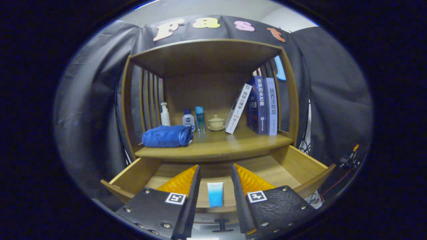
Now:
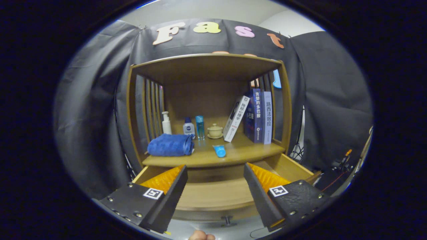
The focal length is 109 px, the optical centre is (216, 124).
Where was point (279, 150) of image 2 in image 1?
[287, 141]
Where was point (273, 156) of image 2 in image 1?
[280, 149]
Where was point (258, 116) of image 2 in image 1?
[261, 104]
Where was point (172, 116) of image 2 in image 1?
[172, 108]
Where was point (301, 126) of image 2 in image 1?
[307, 121]
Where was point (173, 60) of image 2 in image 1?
[170, 47]
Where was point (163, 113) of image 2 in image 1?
[162, 104]
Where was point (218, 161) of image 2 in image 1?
[217, 152]
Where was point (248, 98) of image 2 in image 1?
[250, 86]
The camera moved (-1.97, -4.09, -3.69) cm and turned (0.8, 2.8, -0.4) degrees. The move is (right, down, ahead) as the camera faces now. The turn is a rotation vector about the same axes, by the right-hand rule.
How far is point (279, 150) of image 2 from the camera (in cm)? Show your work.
In image 1: (287, 141)
Lens distortion: too large to triangulate
Estimated depth ≈ 34.5 cm
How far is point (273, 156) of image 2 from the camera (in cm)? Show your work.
In image 1: (280, 149)
Lens distortion: too large to triangulate
Estimated depth ≈ 40.0 cm
